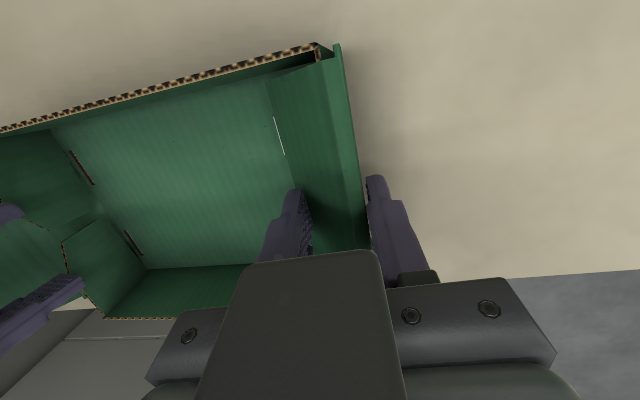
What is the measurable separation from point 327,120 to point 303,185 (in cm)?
5.7

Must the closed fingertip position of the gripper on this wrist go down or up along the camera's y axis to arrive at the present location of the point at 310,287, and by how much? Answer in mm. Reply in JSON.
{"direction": "down", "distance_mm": 16}

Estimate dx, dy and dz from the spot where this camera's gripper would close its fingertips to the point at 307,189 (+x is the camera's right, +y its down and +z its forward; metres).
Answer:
(-0.018, -0.007, -0.004)

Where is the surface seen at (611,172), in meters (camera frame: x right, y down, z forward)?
(0.179, -0.017, 0.156)

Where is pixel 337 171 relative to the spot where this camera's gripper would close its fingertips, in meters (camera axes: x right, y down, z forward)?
(-0.003, -0.014, -0.041)

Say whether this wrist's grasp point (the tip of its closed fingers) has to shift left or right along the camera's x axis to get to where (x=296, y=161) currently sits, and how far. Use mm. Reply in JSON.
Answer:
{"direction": "left", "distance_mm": 25}

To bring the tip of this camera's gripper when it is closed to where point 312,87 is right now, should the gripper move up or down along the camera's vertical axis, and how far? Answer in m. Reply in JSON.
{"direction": "up", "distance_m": 0.047}

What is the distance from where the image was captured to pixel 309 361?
38mm

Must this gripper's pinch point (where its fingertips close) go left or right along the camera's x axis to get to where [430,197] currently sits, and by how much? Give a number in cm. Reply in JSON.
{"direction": "right", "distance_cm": 6.8}

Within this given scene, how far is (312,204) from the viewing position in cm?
15.7

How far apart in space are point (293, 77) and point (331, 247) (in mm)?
99

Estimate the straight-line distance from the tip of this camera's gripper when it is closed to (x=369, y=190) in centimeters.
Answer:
2.9

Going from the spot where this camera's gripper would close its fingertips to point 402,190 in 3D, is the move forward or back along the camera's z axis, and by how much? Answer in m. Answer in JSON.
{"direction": "forward", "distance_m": 0.026}

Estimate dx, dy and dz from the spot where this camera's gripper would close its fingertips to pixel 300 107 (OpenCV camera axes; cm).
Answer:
(-2.0, -4.4, -3.8)

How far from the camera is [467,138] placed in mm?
160

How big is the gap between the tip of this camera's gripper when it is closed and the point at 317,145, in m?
0.047

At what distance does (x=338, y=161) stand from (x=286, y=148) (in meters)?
0.051

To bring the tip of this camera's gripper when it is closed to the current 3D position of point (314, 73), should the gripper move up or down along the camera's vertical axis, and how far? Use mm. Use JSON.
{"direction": "up", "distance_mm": 50}

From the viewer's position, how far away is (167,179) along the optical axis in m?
0.209

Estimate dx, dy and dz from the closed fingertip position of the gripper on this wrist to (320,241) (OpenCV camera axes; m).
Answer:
(-0.011, 0.027, 0.015)
